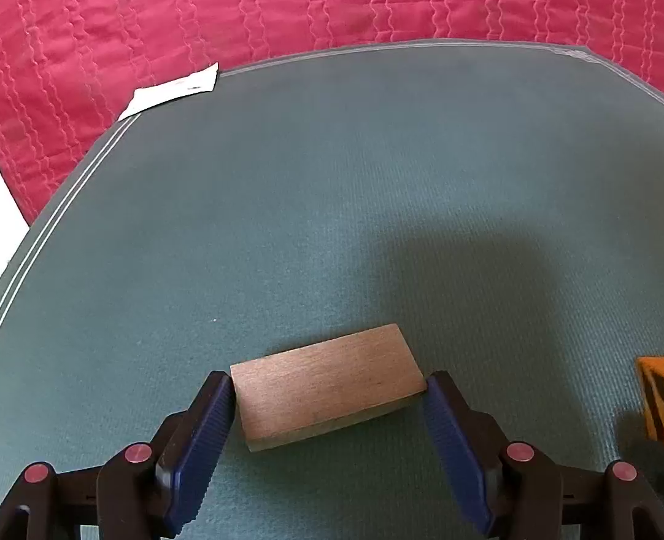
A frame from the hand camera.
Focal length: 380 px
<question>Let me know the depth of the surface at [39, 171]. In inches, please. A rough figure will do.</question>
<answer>24 in</answer>
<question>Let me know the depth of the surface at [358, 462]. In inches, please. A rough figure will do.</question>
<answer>5 in</answer>
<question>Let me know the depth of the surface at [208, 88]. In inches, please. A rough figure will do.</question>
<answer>18 in</answer>
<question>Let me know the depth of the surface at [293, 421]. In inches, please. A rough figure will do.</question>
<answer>4 in</answer>
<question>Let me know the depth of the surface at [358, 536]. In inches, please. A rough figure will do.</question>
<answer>4 in</answer>
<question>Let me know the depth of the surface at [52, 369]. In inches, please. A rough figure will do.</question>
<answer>6 in</answer>
